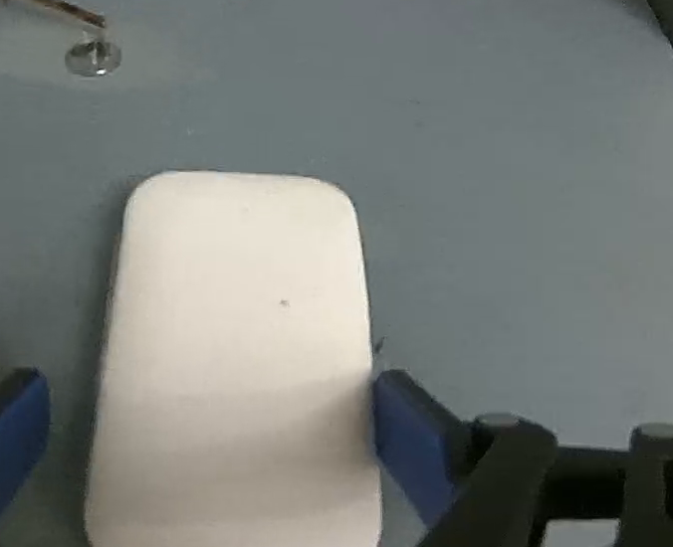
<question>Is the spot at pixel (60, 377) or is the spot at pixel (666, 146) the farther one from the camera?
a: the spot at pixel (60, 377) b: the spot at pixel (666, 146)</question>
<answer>b</answer>
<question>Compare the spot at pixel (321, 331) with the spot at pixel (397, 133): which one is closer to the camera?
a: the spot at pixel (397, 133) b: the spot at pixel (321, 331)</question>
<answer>b</answer>
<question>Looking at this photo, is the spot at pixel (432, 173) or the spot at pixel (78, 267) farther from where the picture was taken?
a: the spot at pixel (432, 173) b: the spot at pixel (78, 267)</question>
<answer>a</answer>
